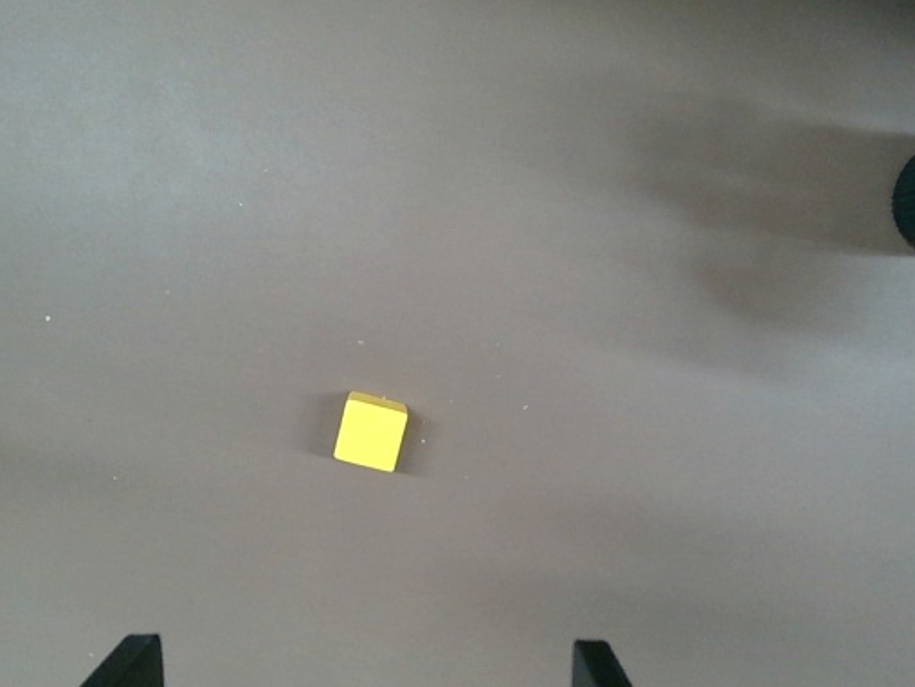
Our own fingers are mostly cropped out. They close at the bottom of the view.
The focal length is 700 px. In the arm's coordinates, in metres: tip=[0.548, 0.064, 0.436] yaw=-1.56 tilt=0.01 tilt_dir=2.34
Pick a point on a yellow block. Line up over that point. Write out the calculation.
Yellow block: pixel (373, 422)
Where the gripper would land: (407, 415)
Error right in the picture ≈ -0.026 m
Error up in the picture ≈ -0.005 m
Picture right, in the arm's axes = (cos(yaw), sin(yaw)) = (cos(-1.56), sin(-1.56)) = (0.011, -1.000)
Picture up, in the arm's axes = (-sin(yaw), cos(yaw)) = (1.000, 0.011)
Move = error right · picture right + error up · picture up = -0.026 · (0.011, -1.000) + (-0.005) · (1.000, 0.011) = (-0.005, 0.026) m
Goal = tip + move = (0.548, 0.064) + (-0.005, 0.026) = (0.543, 0.090) m
Distance to move = √((-0.005)² + 0.026²) = 0.026 m
Already lined up (within 0.02 m)? 0.026 ≥ 0.02, so no
